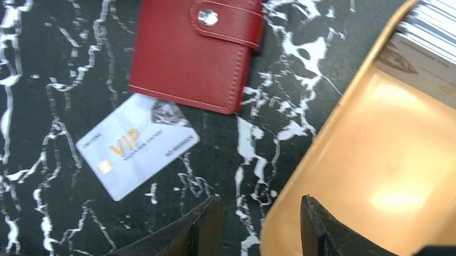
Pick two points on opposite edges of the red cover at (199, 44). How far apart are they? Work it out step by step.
Actual span: about 7.3 cm
Edge pixels: (136, 36), (251, 52)
Span in pixels = sqrt((251 - 136)^2 + (52 - 36)^2) = 116 px
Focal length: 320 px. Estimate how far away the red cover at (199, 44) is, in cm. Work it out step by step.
Depth = focal length * actual span / span in pixels = 320 * 7.3 / 116 = 20.1 cm
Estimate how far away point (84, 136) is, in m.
0.23
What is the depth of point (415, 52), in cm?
14.5
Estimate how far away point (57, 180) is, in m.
0.24
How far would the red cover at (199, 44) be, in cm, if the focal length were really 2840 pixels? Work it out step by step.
Depth = focal length * actual span / span in pixels = 2840 * 7.3 / 116 = 178.7 cm
